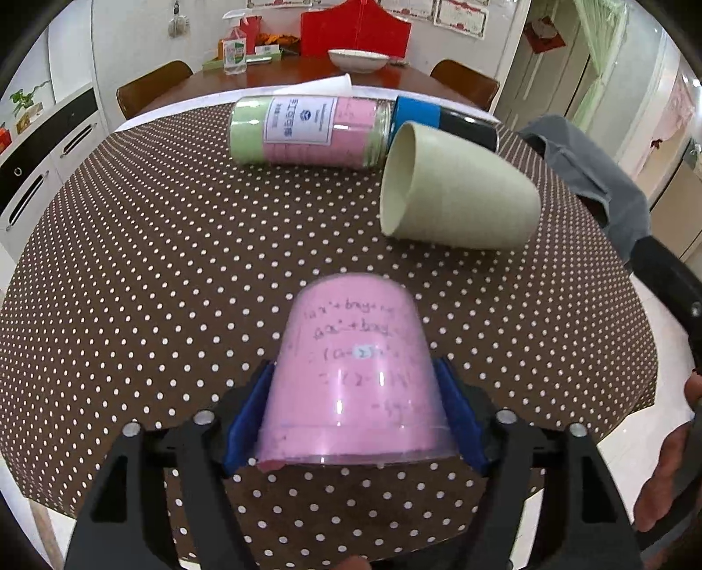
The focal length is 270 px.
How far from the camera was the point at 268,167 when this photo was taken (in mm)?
223

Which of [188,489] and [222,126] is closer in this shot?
[188,489]

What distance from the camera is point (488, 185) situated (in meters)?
0.14

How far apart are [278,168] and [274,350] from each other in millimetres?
174

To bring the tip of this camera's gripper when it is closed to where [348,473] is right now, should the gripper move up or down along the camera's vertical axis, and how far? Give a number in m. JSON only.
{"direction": "down", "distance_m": 0.049}

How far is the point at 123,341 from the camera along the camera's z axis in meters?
0.12

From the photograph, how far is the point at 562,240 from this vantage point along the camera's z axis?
23.1cm

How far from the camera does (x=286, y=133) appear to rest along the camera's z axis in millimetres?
181

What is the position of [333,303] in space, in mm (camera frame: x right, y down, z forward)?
(-7, 3, 93)

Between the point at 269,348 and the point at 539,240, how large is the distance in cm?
26.0

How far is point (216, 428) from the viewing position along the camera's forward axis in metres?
0.07

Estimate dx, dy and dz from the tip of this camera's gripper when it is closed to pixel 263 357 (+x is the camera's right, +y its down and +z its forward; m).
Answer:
(-0.046, -0.002, 0.002)

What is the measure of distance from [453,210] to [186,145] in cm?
31.1

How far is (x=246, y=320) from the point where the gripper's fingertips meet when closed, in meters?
0.06

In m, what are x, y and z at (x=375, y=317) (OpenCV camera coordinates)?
(0.007, 0.008, 0.090)

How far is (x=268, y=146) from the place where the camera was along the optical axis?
0.620 ft

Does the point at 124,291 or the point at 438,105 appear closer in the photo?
the point at 124,291

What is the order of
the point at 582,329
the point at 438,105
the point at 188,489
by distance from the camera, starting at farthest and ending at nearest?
1. the point at 438,105
2. the point at 582,329
3. the point at 188,489

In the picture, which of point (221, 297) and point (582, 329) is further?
point (582, 329)

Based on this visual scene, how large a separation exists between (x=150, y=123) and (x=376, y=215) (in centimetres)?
45.4

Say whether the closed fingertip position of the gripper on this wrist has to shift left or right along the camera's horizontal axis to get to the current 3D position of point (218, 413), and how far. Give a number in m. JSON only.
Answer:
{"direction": "left", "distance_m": 0.043}

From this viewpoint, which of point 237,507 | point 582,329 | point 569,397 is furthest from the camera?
point 582,329

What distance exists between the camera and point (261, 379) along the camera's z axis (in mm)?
94

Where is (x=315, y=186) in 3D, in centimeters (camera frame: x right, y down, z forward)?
(-3.2, -9.1, 21.5)

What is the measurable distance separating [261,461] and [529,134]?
791 mm

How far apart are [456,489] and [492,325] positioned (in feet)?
0.34

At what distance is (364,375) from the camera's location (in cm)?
7.6
